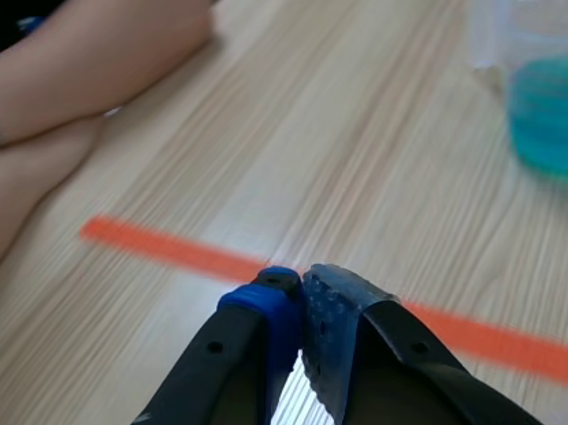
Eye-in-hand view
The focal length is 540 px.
**How far back from the lens is the point at (467,133)?**
13.9 inches

**which is deeper the point at (424,8) or the point at (498,97)**
the point at (424,8)

**Which of these two is further from the camera: the point at (311,193), the point at (312,88)?**
the point at (312,88)

**Can you tell how far the point at (401,126) is from the camera?**
14.6 inches

